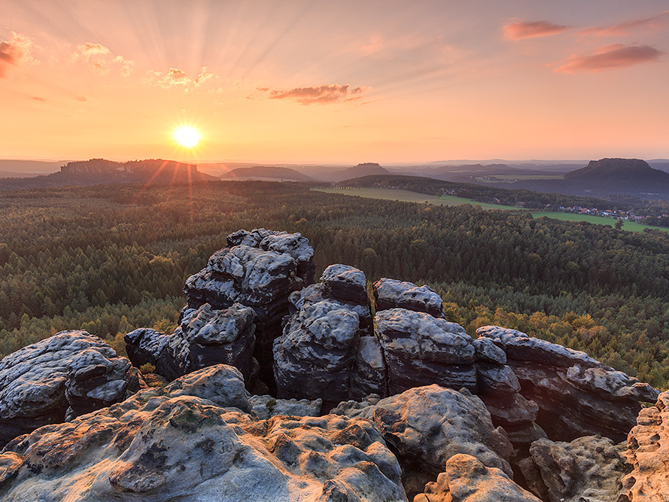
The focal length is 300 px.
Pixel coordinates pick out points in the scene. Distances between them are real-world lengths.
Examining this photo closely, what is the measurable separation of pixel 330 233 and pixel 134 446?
58.0 m

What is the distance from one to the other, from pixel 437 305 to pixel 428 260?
42380 millimetres

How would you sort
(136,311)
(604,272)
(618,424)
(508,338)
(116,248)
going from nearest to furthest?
1. (618,424)
2. (508,338)
3. (136,311)
4. (116,248)
5. (604,272)

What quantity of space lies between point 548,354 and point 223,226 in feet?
231

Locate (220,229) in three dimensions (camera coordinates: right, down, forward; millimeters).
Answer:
(-27841, -4994, 70709)

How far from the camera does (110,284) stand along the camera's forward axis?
34667 millimetres

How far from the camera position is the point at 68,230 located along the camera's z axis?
63701mm

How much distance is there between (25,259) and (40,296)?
19952mm

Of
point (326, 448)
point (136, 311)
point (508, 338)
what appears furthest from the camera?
point (136, 311)

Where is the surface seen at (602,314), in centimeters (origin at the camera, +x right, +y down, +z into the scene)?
(3290, 794, 3792)

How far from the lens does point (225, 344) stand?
47.6ft

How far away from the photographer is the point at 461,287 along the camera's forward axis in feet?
143

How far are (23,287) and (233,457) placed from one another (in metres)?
38.4

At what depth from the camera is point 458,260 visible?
56.0 metres

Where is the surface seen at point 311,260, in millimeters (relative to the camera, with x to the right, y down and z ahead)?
(-1686, 734, 21308)

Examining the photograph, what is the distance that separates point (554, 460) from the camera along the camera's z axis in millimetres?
9390

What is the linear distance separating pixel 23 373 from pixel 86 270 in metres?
32.9

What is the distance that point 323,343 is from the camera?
13.9m

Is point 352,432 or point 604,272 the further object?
point 604,272

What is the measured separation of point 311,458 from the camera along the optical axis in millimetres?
6798

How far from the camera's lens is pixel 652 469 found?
7719mm

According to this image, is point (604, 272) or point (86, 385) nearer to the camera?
point (86, 385)

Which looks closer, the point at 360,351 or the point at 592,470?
the point at 592,470
